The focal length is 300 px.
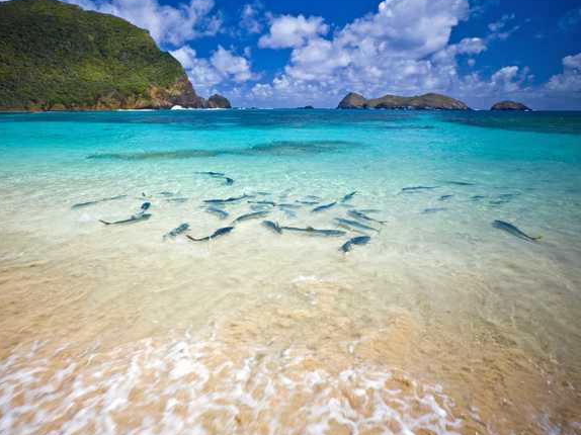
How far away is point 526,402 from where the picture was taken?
2.60 m

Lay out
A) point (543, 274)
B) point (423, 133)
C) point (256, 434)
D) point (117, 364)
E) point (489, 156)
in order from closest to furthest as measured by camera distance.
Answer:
point (256, 434), point (117, 364), point (543, 274), point (489, 156), point (423, 133)

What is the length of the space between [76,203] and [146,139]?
62.6ft

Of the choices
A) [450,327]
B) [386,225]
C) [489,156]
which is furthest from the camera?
[489,156]

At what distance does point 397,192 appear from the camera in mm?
9398

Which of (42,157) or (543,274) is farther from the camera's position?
(42,157)

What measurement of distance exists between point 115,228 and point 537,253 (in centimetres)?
783

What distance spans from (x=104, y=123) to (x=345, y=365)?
48.3m

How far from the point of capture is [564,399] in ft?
8.68

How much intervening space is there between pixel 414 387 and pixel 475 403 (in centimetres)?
45

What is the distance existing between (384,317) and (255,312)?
1505 millimetres

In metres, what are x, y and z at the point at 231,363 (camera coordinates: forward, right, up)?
(2.79, -0.56, -1.36)

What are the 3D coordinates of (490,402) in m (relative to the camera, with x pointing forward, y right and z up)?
(2.56, 1.61, -1.50)

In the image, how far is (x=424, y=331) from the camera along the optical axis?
3.40m

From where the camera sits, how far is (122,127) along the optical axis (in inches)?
1378

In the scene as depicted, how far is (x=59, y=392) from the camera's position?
92.9 inches

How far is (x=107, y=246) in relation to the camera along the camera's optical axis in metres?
5.16

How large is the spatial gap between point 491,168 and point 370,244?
1119cm

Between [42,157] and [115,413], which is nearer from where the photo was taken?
[115,413]

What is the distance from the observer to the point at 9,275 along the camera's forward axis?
400 cm

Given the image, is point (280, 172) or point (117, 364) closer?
point (117, 364)

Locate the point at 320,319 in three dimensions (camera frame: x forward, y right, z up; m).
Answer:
(3.51, 0.33, -1.17)

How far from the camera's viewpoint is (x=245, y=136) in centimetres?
2857
